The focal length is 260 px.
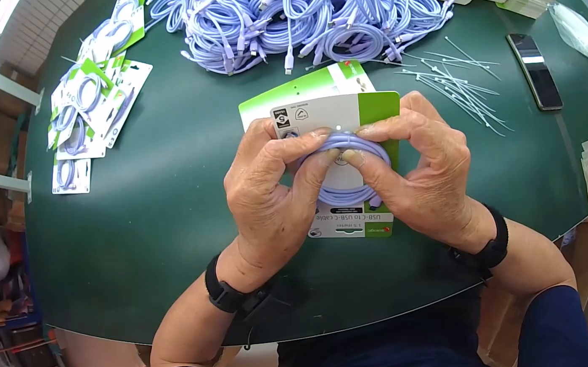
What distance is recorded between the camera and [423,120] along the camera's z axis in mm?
160

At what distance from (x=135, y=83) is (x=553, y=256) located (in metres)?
0.737

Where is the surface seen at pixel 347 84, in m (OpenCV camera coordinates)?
(0.070, -0.132, 0.323)

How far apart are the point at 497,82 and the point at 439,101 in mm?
124

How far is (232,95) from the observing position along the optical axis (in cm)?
38.0

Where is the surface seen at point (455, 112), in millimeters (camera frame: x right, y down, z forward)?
(229, -103, 307)

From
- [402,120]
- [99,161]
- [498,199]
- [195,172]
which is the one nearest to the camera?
[402,120]

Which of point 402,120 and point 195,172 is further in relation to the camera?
point 195,172

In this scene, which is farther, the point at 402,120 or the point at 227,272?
the point at 227,272

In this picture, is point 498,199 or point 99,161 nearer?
point 498,199

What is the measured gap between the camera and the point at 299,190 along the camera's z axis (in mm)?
208

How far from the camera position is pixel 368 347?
0.305 m

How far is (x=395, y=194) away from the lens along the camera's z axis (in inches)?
7.52

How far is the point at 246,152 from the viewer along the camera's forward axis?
0.200 metres

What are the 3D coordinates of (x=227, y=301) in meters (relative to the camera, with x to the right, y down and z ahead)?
(-0.071, 0.121, 0.241)

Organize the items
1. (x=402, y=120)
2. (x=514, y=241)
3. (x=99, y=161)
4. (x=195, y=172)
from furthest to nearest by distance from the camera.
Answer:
(x=99, y=161) → (x=195, y=172) → (x=514, y=241) → (x=402, y=120)

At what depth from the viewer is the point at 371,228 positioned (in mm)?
282

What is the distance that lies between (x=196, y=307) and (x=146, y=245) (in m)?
0.182

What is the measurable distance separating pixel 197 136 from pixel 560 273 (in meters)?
0.558

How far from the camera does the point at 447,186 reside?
17.0 centimetres

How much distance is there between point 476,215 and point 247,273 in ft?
0.743

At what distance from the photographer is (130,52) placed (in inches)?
17.53

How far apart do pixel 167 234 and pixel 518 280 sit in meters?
0.481
